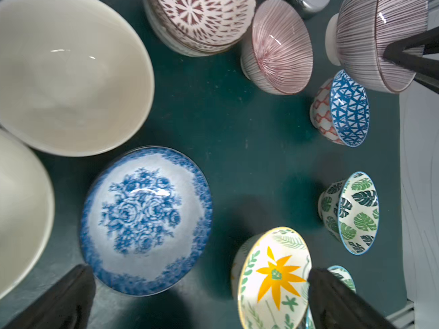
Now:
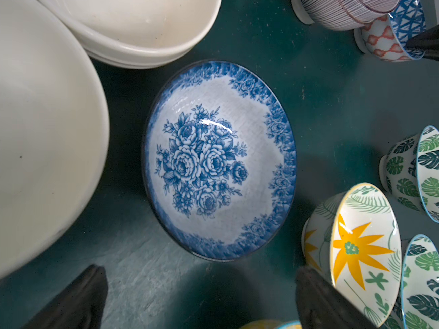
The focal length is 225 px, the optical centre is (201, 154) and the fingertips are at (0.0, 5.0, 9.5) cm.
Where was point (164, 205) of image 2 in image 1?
[102, 250]
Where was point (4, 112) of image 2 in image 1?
out of view
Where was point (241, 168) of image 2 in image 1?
[176, 214]
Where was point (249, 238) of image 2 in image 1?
[167, 276]
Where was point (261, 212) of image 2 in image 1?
[182, 254]
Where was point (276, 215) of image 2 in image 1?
[191, 258]
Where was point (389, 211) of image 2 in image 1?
[304, 248]
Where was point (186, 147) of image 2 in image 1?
[130, 198]
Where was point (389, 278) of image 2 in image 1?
[299, 302]
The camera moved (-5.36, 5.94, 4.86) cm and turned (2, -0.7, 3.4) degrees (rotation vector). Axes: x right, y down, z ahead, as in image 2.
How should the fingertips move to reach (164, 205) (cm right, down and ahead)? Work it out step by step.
Match in image 1: (102, 250)
Lens distortion: small, but non-square pixels can throw off triangulation
Estimated depth ≈ 14.6 cm
Right of the camera ≈ -2.4 cm
Down from the camera ≈ 3.1 cm
Offset = (right, down, depth) − fingertips = (-2.4, 3.1, 14.6) − (0.0, 5.0, 9.5) = (-2.4, -1.9, 5.1) cm
Would the fingertips close on that exact spot? no
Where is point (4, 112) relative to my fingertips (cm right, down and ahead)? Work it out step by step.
Match in image 1: out of view, so can't triangulate
Estimated depth ≈ 12.4 cm
Right of the camera ≈ -10.9 cm
Down from the camera ≈ -2.1 cm
Offset = (right, down, depth) − fingertips = (-10.9, -2.1, 12.4) − (0.0, 5.0, 9.5) = (-10.9, -7.1, 2.9) cm
Would the fingertips close on that exact spot? no
